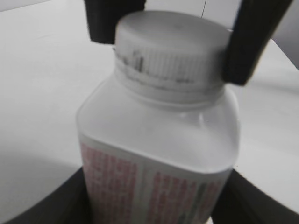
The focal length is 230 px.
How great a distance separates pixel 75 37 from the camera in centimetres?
39.1

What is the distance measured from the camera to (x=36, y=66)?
28.9 centimetres

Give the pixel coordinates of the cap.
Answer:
(170, 50)

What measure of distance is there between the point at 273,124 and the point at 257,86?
80 millimetres

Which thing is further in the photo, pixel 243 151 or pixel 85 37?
pixel 85 37

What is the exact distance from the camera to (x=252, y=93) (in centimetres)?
28.8

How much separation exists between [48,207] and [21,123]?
15.6 centimetres

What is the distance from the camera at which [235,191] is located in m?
0.079

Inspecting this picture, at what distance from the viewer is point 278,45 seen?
0.516 metres

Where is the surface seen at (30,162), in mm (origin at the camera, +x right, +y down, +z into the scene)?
(-86, 42, 167)

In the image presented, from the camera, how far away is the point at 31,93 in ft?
0.785

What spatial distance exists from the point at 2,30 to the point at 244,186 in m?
0.420

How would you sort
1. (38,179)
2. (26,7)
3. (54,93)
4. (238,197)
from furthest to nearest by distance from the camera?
(26,7)
(54,93)
(38,179)
(238,197)

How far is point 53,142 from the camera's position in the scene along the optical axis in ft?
0.614

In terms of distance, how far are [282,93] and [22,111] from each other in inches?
11.82

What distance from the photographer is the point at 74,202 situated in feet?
0.236

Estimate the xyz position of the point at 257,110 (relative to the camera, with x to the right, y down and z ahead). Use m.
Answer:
(0.119, 0.007, 0.255)

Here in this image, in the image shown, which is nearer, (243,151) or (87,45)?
(243,151)
